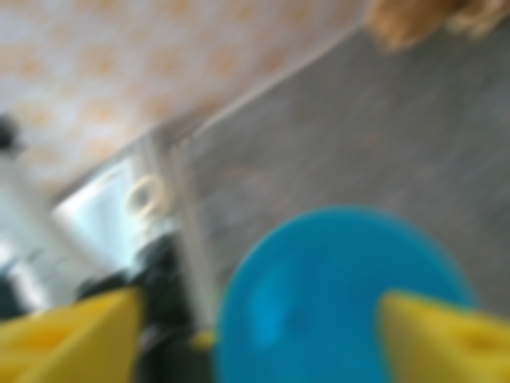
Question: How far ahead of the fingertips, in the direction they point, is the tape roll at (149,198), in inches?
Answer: 14.5 in

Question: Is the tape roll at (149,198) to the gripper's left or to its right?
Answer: left

